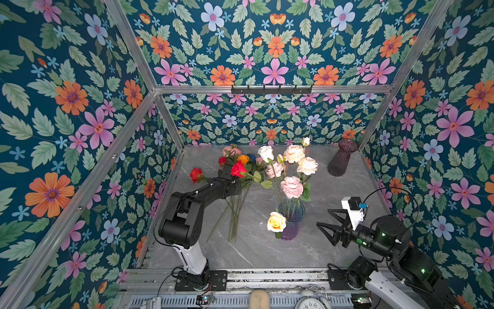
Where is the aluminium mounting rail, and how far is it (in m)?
(304, 279), 0.765 m
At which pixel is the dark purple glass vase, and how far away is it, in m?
(337, 166), 1.092 m
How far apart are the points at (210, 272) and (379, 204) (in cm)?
86.4
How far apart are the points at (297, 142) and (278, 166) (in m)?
0.616
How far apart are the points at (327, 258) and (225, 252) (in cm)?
44.5
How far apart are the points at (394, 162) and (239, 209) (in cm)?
82.6
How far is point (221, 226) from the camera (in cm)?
90.1
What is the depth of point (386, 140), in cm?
102.5
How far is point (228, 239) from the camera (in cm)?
86.5
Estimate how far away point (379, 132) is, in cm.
108.8
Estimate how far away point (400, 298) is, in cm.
57.0
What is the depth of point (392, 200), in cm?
98.3
